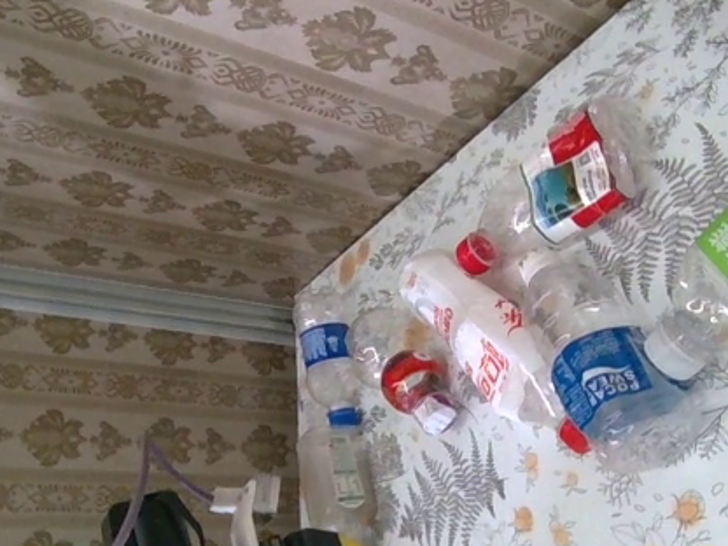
farthest of the point at 125,525 and the point at 198,361	The point at 198,361.
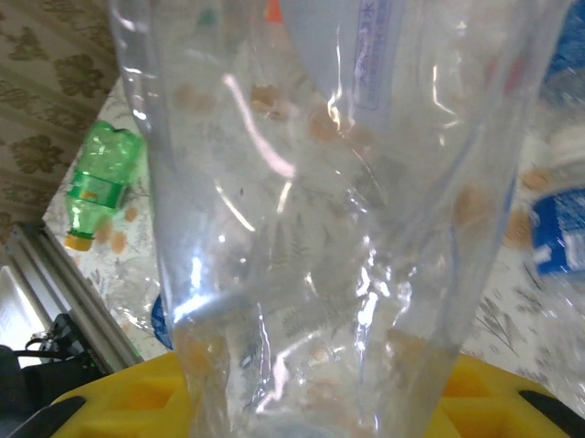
farthest of the point at 120,97 and the point at 117,192	The point at 120,97.
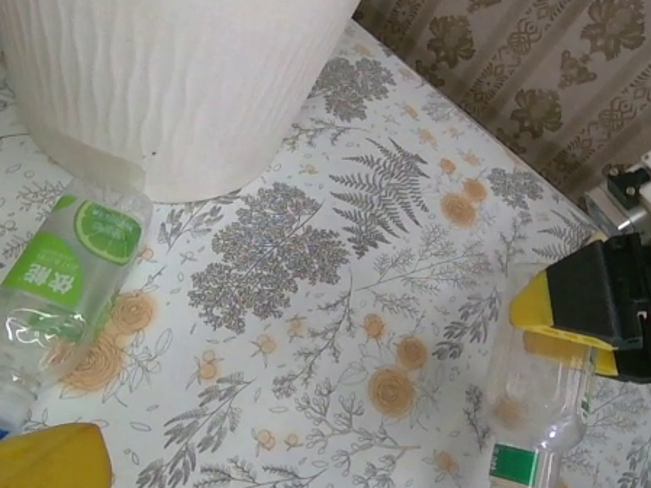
farthest of the point at 12,121 and the point at 177,389	The point at 12,121.
